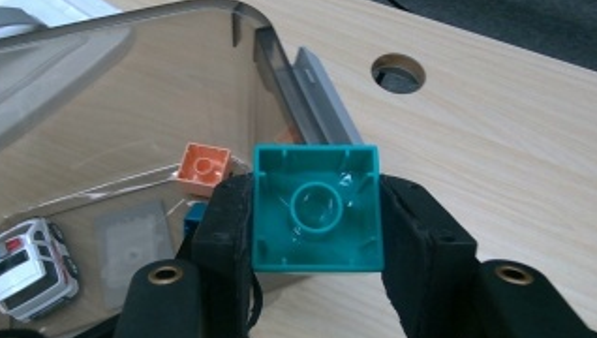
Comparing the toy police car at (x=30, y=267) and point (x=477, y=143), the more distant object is point (x=477, y=143).
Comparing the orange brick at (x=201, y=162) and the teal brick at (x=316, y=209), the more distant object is the orange brick.
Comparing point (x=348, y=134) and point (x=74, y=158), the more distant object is point (x=74, y=158).
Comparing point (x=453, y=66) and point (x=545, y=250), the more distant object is point (x=453, y=66).
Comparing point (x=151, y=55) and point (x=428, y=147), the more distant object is point (x=428, y=147).
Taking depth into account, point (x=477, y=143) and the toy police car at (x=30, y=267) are 33.4 centimetres apart.
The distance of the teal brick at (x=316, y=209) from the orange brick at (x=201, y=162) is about 20.3 centimetres.
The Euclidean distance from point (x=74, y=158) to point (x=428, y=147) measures 27.0 centimetres.
